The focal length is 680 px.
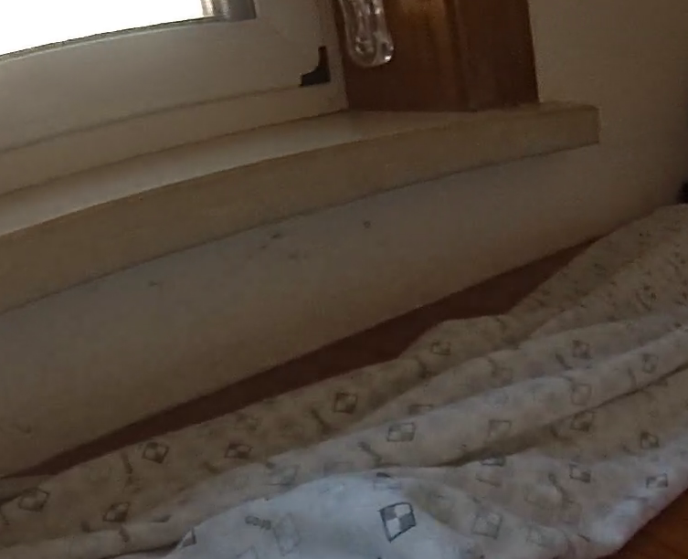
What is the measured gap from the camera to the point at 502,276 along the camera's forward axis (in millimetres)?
455

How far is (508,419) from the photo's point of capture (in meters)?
0.26

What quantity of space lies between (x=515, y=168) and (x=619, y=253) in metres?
0.10

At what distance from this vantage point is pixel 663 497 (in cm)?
21.9

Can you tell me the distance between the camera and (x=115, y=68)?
37.1cm

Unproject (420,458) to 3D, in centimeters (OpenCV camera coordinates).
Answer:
(2.9, 6.5, 24.6)

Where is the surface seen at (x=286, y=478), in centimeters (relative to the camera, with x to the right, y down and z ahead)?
(-2.0, 7.0, 23.7)

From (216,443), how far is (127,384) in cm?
6.4

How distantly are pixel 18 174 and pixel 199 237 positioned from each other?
0.14 metres

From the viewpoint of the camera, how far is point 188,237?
0.876 feet

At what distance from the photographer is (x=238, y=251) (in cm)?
33.0

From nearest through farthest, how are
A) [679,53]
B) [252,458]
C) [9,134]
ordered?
[252,458] < [9,134] < [679,53]

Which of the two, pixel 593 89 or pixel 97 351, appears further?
pixel 593 89

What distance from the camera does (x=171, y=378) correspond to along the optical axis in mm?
317

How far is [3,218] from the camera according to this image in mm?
252

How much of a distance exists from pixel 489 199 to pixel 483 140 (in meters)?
0.07

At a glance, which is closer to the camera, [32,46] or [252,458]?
[252,458]

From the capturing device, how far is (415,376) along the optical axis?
301 mm

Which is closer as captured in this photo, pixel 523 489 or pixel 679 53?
pixel 523 489

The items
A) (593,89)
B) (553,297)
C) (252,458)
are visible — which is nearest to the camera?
(252,458)

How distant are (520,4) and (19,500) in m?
0.40

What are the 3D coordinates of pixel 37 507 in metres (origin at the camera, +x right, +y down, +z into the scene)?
(-0.111, 0.081, 0.223)

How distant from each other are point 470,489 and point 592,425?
0.07 metres
